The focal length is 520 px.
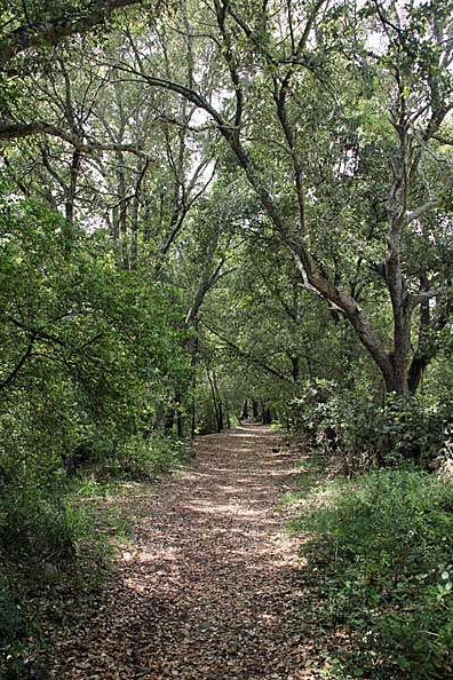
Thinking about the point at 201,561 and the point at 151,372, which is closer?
the point at 151,372

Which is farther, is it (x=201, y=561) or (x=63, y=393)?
(x=201, y=561)

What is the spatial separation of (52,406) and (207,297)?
55.5 feet

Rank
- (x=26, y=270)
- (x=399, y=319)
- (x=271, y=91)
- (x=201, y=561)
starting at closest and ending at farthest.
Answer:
(x=26, y=270), (x=201, y=561), (x=271, y=91), (x=399, y=319)

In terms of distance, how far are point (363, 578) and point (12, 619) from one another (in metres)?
2.96

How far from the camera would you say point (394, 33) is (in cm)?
630

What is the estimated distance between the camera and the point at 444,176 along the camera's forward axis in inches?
340

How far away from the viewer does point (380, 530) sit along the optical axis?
559 cm

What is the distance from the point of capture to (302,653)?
4256mm

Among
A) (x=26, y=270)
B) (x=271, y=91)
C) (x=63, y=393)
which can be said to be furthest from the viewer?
(x=271, y=91)

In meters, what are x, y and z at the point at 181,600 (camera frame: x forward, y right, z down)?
(5.56, -0.48, 2.78)

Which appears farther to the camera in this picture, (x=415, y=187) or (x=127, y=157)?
(x=127, y=157)

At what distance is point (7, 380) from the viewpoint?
16.2ft

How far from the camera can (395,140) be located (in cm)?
1045

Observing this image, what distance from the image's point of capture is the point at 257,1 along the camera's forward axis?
782cm

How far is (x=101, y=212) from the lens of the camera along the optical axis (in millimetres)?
12173

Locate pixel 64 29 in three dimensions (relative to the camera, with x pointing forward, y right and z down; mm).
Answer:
(5181, -1615, -3099)

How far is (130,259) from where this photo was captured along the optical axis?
12.9 metres

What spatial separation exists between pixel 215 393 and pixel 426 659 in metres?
28.1

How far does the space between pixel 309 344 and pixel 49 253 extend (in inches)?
513

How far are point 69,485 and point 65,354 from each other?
5.19 m

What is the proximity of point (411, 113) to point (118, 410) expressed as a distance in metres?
7.58

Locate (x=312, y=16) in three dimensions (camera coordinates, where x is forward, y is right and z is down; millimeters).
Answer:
(7127, 1185, -4436)
